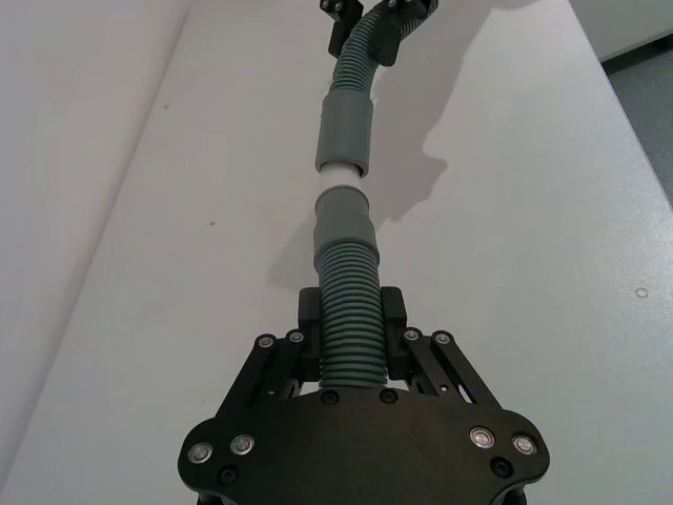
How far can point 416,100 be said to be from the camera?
377 mm

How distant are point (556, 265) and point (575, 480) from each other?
0.110 metres

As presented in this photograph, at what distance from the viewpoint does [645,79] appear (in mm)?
1141

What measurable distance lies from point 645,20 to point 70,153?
4.473 feet

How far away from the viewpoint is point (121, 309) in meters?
0.332

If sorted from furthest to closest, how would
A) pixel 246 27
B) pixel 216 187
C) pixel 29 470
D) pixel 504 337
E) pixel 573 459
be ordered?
pixel 246 27
pixel 216 187
pixel 29 470
pixel 504 337
pixel 573 459

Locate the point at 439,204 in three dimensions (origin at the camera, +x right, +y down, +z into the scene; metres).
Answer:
(0.072, -0.035, 0.289)

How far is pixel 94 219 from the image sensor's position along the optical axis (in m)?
0.460

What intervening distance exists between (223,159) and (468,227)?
27.1 cm

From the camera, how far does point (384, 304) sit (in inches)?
5.98

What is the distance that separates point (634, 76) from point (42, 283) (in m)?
1.466

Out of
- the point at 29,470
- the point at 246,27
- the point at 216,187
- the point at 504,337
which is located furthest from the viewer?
the point at 246,27

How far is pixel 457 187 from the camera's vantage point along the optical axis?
11.55 inches

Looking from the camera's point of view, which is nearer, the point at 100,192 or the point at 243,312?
the point at 243,312

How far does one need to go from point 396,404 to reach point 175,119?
1.750ft

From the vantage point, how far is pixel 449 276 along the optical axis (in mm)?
249

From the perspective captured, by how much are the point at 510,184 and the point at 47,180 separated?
43.9 centimetres

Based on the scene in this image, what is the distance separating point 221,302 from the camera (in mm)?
298

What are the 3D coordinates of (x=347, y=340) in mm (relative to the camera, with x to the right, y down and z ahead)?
(4, 30, 142)

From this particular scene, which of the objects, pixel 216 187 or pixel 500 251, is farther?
pixel 216 187

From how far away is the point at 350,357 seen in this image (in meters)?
0.139

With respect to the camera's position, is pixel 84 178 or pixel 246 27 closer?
pixel 84 178

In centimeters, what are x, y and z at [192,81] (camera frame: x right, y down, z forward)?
(-20.9, -25.3, 60.3)
